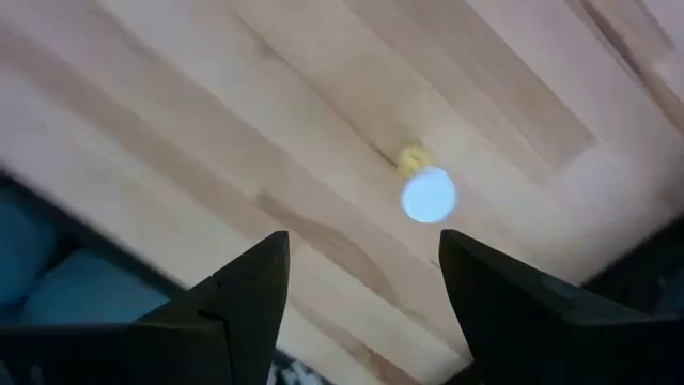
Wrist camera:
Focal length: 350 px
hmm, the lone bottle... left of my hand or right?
right

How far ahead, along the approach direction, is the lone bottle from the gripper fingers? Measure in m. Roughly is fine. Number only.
0.06

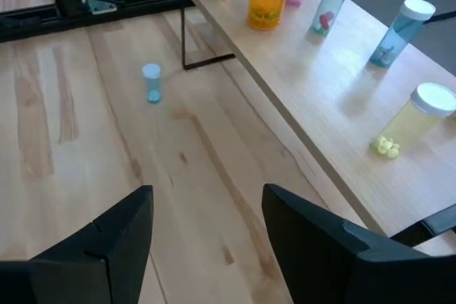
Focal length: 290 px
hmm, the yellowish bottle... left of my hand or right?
right

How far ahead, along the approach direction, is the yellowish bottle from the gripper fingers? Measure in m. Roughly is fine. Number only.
0.09

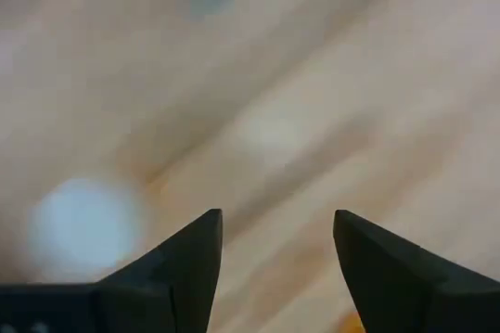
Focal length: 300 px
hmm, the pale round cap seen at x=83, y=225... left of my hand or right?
left

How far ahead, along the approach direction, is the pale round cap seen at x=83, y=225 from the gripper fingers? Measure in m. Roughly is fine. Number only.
0.08

